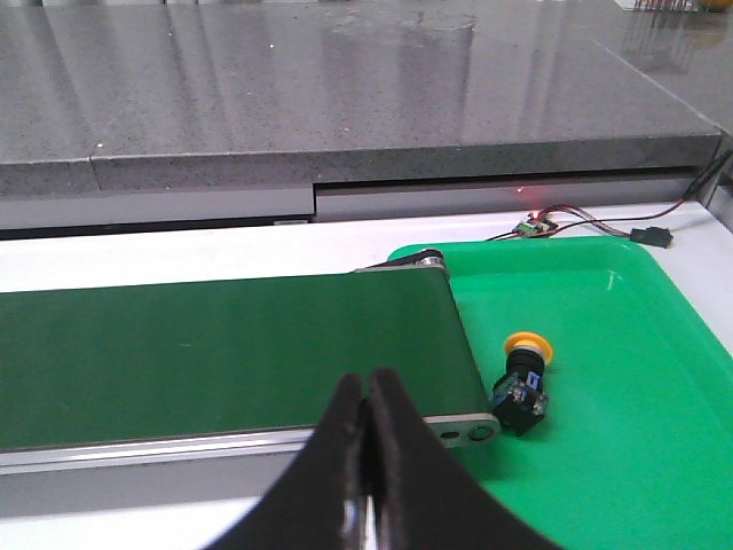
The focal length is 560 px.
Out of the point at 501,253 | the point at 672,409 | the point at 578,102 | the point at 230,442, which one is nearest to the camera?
the point at 230,442

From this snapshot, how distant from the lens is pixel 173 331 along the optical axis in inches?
16.39

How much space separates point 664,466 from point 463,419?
0.162 meters

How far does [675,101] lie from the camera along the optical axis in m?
0.698

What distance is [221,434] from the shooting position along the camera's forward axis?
349 millimetres

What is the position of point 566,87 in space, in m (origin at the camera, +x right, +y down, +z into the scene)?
(0.263, -0.225, 0.734)

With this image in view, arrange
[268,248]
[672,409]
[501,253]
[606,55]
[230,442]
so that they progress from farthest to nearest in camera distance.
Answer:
[606,55] → [268,248] → [501,253] → [672,409] → [230,442]

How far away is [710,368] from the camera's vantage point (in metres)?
0.446

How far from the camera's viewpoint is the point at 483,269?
1.860 feet

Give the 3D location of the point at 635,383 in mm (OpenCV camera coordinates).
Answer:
(220, 98, 460)

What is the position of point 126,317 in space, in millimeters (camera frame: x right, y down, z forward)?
(-178, 42, 428)

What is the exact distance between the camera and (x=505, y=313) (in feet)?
1.730

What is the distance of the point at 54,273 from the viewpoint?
22.57 inches

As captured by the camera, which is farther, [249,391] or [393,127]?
[393,127]

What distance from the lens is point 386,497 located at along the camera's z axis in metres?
0.074

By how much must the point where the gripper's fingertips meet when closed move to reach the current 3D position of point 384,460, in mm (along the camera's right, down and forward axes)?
(0, -3, -35)

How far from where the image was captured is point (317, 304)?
1.444 feet

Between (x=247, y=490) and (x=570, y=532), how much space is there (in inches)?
8.51

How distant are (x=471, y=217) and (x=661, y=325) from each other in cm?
23.6

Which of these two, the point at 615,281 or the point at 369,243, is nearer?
the point at 615,281

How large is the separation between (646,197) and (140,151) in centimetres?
57.8

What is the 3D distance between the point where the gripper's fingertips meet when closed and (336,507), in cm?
4.8

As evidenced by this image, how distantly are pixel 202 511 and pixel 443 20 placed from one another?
87.4 centimetres

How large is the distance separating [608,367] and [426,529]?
460mm

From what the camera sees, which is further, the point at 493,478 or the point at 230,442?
the point at 493,478

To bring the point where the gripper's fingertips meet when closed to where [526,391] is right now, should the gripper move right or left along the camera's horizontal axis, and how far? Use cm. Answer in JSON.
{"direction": "right", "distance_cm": 11.4}

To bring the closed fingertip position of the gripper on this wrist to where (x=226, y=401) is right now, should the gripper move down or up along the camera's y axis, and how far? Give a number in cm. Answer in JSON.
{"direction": "down", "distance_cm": 5.9}
